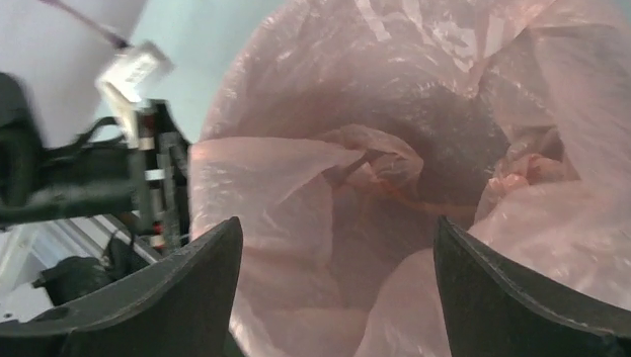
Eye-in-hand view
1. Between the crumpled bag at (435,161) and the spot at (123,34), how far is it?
23.0 inches
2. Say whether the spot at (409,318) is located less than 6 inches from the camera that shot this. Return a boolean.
False
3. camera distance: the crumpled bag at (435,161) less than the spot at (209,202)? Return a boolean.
False
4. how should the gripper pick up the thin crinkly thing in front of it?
pinch a loose fold gently and lift slowly so it doesn't tear.
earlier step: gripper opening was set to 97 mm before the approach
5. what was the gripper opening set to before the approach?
97 mm
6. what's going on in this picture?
two dark gripper fingers are reaching toward a thin, crumpled, see-through sheet or bag, with some blurry dark equipment off to the left.
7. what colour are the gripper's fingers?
black or dark grey
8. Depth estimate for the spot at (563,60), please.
7.8 inches
